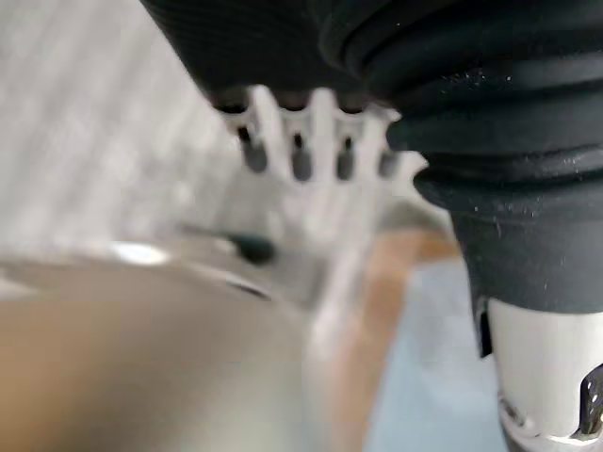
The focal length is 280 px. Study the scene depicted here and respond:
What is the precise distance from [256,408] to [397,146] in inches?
5.72

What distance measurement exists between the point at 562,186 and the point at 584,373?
63 millimetres

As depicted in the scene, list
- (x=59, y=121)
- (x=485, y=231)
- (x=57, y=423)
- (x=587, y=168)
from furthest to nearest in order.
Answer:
(x=59, y=121), (x=57, y=423), (x=485, y=231), (x=587, y=168)

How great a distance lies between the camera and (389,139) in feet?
0.27

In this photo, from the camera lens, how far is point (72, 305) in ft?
0.48

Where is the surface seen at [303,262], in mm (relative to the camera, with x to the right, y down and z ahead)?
(-15, 55, 605)

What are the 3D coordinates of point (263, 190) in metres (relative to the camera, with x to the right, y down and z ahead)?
(-0.096, -0.093, 0.578)

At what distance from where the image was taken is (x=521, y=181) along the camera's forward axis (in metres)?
0.06

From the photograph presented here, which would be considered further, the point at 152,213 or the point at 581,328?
the point at 152,213

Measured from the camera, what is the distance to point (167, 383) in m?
0.14

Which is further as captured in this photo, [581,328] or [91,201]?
[91,201]

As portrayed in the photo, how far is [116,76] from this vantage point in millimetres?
512

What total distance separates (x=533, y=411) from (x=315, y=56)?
138 mm

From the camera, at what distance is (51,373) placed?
4.78 inches

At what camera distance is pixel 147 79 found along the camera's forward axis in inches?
20.56

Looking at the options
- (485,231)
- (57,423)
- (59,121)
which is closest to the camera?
(485,231)

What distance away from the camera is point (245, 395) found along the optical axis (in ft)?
0.50

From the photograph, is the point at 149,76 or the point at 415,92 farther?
the point at 149,76

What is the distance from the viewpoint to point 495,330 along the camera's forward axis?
9.5cm

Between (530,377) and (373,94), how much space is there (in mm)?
100

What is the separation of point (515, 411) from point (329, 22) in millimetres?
146

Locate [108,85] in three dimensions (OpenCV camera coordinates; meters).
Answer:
(-0.360, -0.270, 0.509)

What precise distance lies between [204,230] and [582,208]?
0.56 meters
